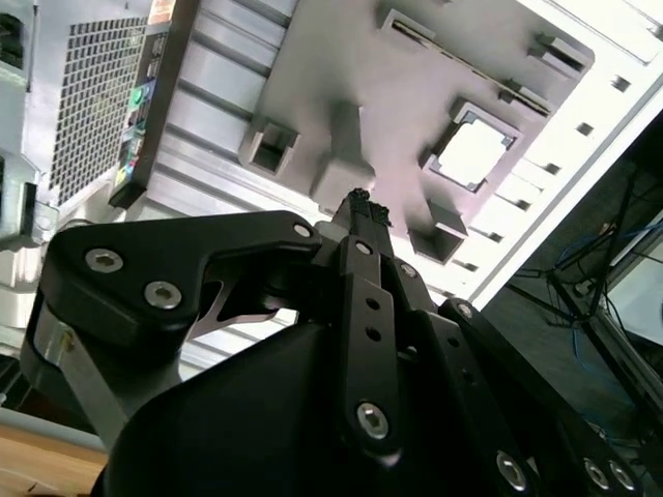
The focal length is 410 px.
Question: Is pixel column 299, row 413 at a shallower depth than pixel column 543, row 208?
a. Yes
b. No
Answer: a. Yes

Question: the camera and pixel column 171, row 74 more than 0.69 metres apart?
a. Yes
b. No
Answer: b. No

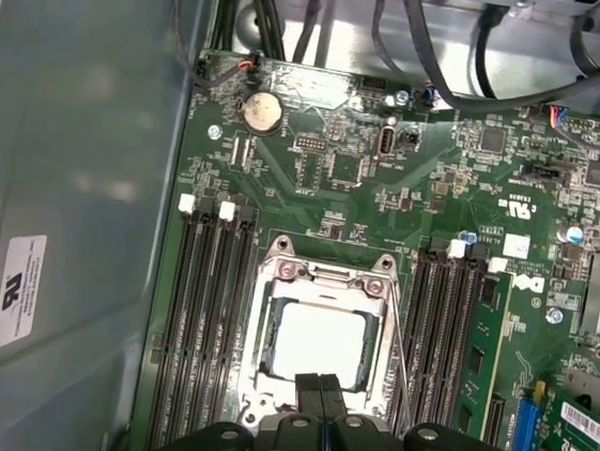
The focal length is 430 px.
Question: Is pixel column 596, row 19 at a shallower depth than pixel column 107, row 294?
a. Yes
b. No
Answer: b. No

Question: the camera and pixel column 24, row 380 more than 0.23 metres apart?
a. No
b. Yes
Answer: a. No

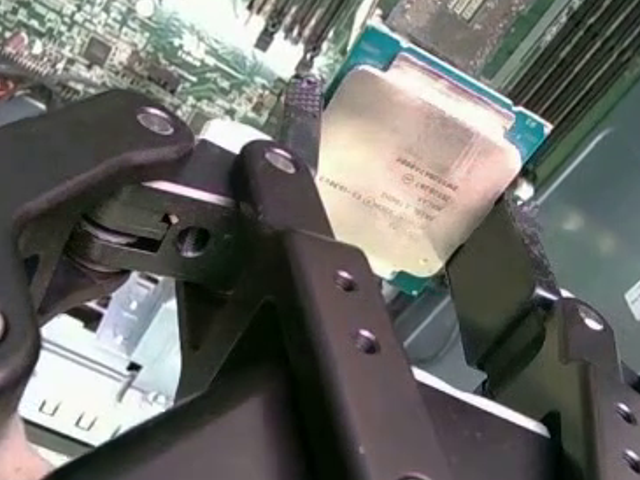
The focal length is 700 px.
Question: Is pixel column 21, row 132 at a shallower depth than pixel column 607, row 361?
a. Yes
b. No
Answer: a. Yes

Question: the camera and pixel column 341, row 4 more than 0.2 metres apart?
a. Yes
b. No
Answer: a. Yes

